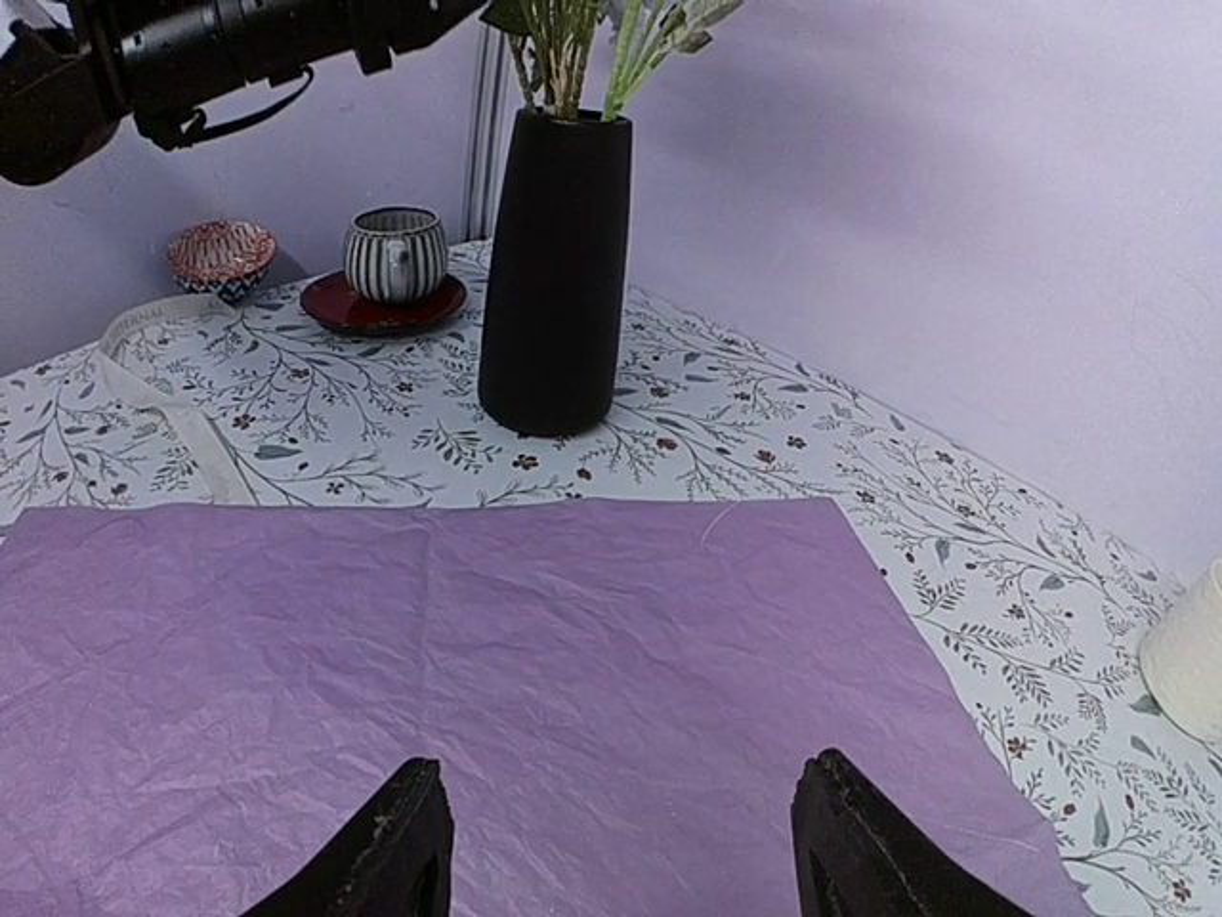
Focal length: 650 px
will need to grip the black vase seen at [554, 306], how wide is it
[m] Approx. 0.085 m
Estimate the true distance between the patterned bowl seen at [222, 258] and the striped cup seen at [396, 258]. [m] Approx. 0.222 m
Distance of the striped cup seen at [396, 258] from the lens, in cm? Approx. 51.0 cm
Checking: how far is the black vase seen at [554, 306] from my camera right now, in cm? Approx. 39.7 cm
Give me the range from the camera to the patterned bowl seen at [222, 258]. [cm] Approx. 55.8 cm
